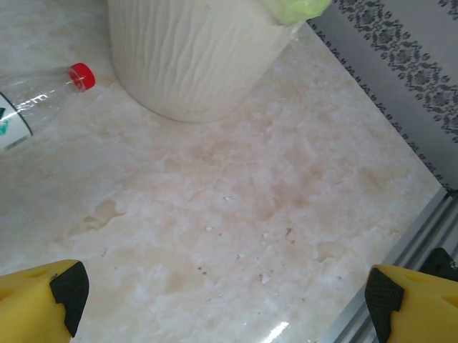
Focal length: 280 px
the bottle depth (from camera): 0.309 metres
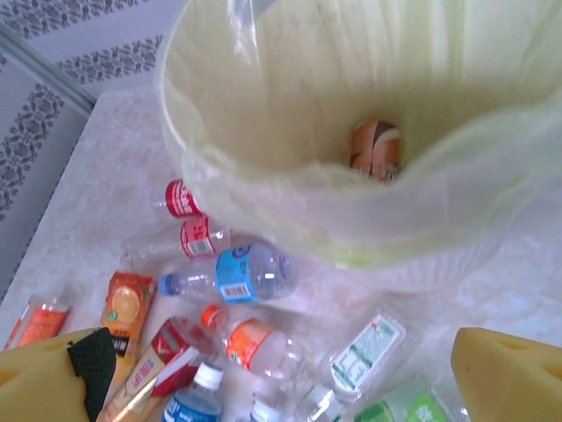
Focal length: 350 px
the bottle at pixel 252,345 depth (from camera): 0.381 metres
